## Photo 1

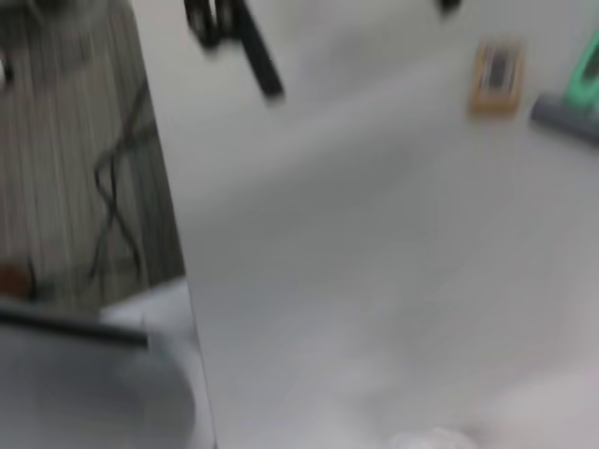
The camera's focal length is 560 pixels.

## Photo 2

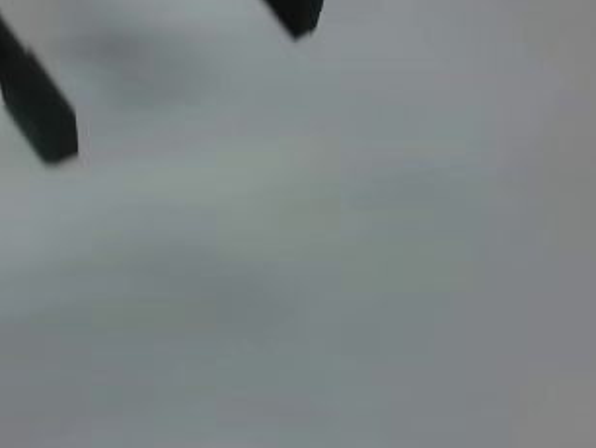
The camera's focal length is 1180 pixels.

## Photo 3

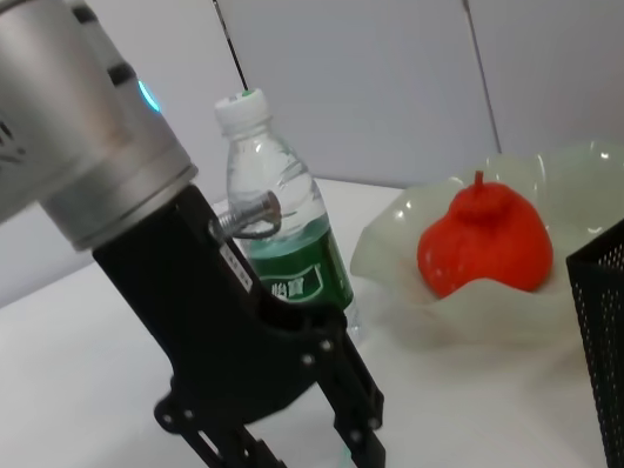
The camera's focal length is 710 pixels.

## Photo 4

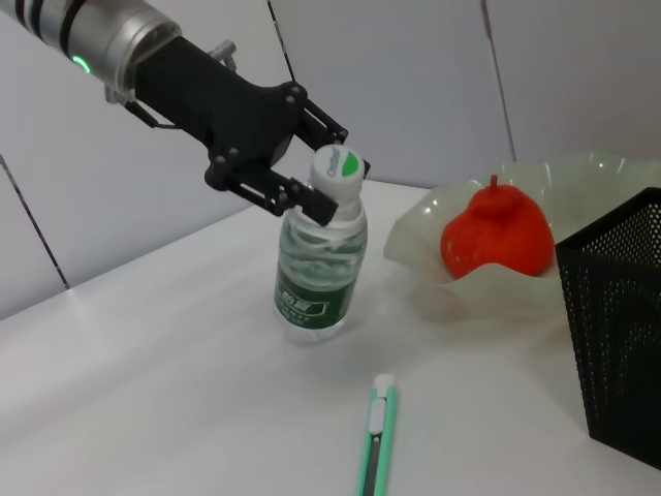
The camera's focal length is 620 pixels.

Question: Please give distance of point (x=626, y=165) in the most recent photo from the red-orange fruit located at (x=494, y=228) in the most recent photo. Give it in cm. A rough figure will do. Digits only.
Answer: 13

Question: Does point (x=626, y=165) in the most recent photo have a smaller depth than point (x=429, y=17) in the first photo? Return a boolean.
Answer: false

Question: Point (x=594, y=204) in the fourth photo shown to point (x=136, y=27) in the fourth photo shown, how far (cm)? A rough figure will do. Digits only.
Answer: 38

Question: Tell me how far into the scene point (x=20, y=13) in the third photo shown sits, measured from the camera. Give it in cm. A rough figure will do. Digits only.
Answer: 21

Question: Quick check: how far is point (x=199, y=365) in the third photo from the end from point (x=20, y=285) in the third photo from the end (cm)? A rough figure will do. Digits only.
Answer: 6

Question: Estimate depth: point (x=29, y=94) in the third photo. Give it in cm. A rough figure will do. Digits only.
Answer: 21

